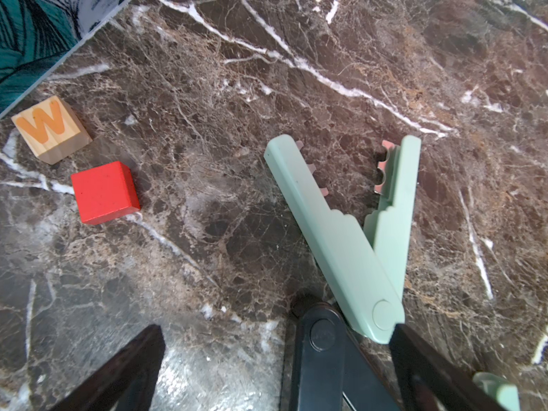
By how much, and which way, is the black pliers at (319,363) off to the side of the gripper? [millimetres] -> right by 25
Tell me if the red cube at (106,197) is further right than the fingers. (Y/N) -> N.
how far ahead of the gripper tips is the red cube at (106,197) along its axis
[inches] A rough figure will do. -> 3
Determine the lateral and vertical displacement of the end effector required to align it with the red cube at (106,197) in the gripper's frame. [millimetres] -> left by 105 / up by 25
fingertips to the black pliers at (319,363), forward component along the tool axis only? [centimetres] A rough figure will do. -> 2
